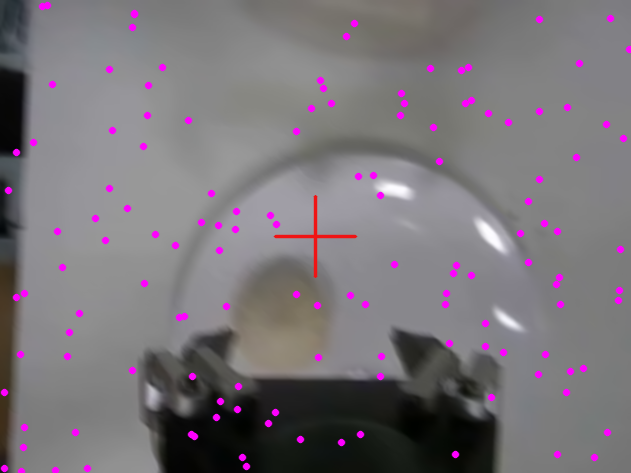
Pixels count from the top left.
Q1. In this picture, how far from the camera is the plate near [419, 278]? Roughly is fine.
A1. 372 millimeters

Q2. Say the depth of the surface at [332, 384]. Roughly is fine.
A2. 162 millimeters

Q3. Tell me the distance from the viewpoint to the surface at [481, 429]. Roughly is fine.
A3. 142 millimeters

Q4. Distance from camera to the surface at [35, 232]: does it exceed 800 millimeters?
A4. No

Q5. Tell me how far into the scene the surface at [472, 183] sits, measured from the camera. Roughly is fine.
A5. 386 millimeters

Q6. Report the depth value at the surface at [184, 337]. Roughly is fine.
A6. 344 millimeters

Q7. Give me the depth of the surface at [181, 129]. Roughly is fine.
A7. 362 millimeters

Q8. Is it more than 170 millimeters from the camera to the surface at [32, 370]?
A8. Yes

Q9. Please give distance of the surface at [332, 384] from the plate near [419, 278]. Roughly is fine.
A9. 227 millimeters

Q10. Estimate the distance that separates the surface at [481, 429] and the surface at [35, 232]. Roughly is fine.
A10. 364 millimeters

